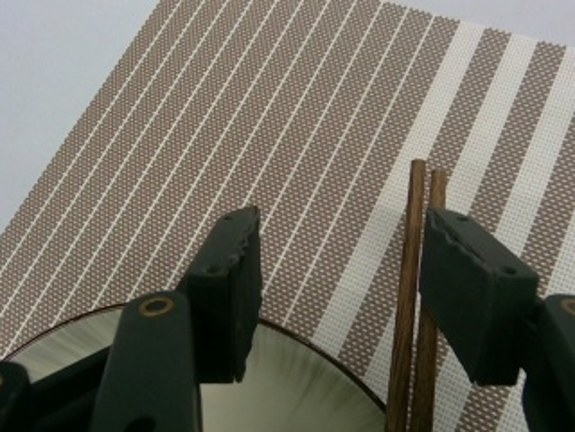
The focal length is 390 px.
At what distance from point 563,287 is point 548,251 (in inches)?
0.53

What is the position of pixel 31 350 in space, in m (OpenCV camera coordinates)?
(-0.085, 0.044, 0.133)

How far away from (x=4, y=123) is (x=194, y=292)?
19.9 centimetres

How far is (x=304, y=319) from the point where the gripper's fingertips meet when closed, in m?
0.050

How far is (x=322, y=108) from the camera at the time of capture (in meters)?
0.174

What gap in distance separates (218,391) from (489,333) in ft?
0.311

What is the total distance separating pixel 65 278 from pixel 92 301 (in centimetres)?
1.8

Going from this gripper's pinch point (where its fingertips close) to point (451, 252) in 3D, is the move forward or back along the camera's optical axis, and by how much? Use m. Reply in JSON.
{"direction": "back", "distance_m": 0.029}

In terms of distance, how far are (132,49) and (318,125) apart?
4.40 inches

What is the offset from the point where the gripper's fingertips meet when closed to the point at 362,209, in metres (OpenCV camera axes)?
(0.015, -0.009, 0.045)

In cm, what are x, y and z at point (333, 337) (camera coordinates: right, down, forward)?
(1.7, 4.5, 14.4)

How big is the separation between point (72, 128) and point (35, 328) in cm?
9.6

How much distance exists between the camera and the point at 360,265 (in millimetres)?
150

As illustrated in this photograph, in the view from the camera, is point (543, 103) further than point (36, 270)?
No

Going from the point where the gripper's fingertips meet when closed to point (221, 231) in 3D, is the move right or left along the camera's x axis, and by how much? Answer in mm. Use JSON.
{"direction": "left", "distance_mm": 30}

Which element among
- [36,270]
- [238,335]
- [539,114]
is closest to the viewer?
[238,335]

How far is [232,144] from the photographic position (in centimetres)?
17.8

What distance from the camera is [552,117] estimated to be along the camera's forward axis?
0.151 m

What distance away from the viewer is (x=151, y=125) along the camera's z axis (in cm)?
19.0

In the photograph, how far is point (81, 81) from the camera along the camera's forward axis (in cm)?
20.8

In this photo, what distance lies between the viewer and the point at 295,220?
0.161 meters

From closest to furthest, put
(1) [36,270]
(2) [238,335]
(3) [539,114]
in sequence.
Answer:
(2) [238,335], (3) [539,114], (1) [36,270]

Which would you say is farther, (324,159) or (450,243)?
(324,159)

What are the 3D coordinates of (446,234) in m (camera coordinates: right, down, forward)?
(0.036, 0.004, 0.086)

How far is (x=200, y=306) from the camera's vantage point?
0.074m

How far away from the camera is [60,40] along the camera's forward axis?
22.0 centimetres

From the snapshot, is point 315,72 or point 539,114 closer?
point 539,114
